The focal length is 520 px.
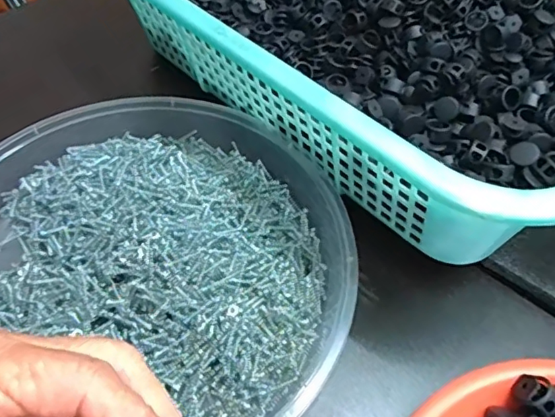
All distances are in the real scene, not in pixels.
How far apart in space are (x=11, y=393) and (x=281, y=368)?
14.3 centimetres

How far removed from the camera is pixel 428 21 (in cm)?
38.7

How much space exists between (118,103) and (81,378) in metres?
0.226

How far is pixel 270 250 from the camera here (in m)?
0.307

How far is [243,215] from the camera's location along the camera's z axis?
0.312 meters

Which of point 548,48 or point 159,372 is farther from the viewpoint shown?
point 548,48

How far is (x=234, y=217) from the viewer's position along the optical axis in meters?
0.309

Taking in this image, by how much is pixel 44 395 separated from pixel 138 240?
0.434 feet

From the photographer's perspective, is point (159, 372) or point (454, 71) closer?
point (159, 372)

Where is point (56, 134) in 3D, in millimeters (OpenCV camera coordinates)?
(-145, -50, 339)

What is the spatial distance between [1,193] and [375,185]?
23.0 centimetres

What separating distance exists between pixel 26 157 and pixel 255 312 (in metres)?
0.180

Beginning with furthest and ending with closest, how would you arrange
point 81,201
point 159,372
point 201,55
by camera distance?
point 201,55
point 81,201
point 159,372

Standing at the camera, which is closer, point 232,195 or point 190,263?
point 190,263

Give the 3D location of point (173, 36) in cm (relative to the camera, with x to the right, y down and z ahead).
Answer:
(-7.7, -12.7, 37.2)

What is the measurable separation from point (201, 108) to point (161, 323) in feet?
0.490

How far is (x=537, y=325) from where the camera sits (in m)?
0.316

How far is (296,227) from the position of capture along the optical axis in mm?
324

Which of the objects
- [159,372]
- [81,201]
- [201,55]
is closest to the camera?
[159,372]

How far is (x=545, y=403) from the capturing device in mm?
248

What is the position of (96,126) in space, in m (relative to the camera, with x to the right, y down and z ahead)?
(-0.124, -0.056, 0.351)

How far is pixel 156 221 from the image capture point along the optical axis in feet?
0.975

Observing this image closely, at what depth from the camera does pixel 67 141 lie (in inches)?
13.52
